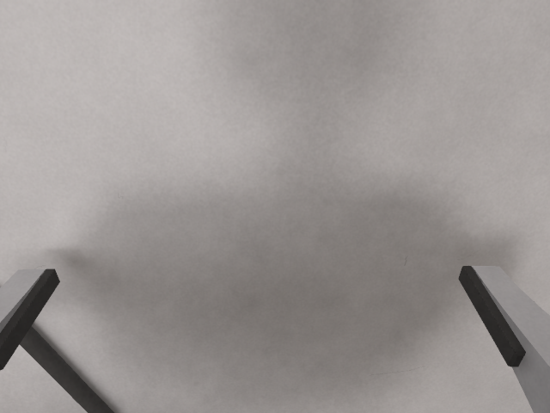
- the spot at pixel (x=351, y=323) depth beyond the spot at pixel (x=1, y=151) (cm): 2.8
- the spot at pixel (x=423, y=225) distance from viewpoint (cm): 10.5
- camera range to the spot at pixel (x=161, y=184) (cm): 9.5
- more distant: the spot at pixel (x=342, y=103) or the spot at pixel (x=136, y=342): spot at pixel (x=136, y=342)
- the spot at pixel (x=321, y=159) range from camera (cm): 9.6
